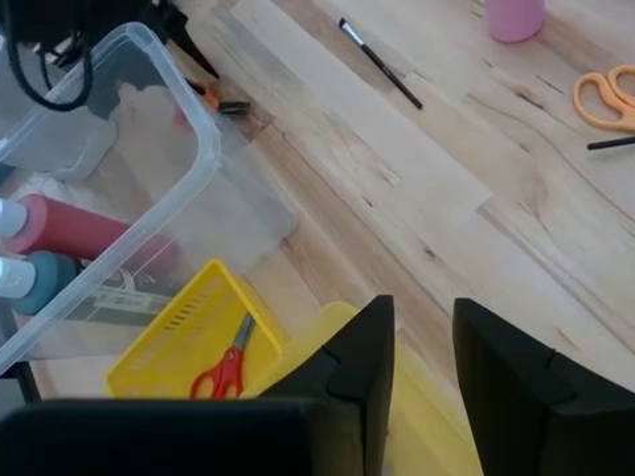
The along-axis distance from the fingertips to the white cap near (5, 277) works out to 0.173 metres.
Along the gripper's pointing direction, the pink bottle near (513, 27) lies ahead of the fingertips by 0.319 metres.
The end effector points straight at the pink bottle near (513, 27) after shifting 0.102 metres to the right and 0.098 metres up.
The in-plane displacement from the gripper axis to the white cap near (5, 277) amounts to 0.275 metres to the left and 0.073 metres down.
